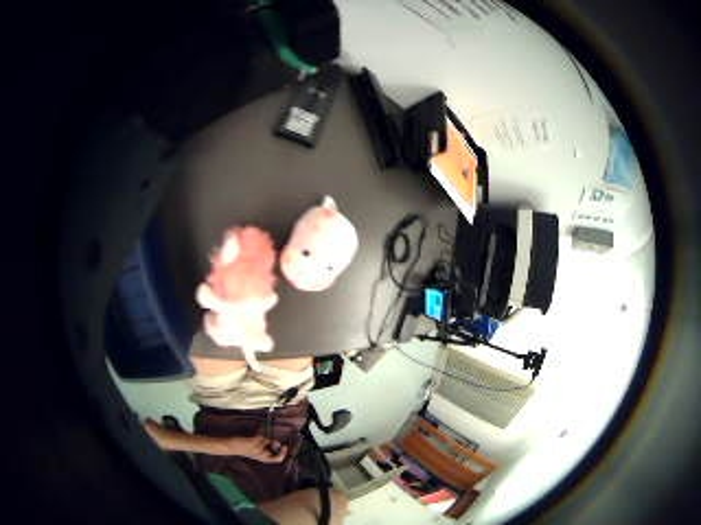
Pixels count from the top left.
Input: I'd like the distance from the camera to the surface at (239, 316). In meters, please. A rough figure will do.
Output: ~0.18 meters
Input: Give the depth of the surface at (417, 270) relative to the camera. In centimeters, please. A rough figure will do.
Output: ~49 centimeters
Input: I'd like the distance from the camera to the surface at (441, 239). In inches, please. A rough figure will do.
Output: ~22 inches
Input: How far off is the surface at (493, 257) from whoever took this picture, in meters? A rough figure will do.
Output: ~0.79 meters
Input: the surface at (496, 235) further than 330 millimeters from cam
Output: yes
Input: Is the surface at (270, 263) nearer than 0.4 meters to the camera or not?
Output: yes
